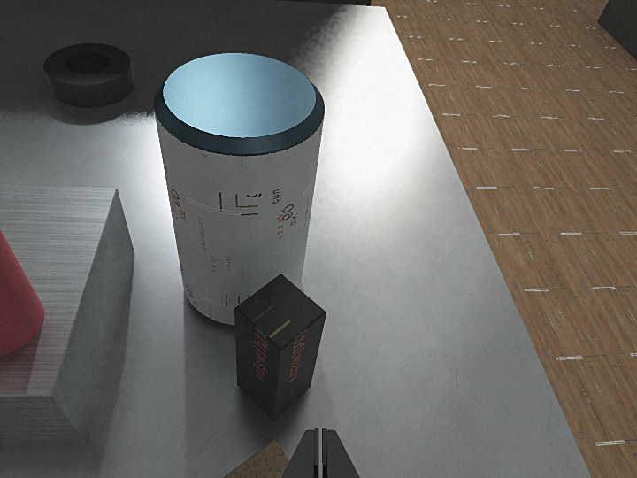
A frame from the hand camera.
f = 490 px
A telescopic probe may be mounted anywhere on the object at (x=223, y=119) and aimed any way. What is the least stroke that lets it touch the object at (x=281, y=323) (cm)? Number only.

1.7

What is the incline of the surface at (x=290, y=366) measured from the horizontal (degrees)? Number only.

90

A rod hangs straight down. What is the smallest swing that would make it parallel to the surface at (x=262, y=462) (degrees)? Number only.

90

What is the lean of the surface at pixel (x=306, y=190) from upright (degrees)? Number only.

1

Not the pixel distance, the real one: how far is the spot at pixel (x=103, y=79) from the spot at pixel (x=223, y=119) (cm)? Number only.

23.7

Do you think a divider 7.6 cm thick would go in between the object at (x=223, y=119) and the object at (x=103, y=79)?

Yes

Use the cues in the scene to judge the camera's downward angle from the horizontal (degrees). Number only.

48

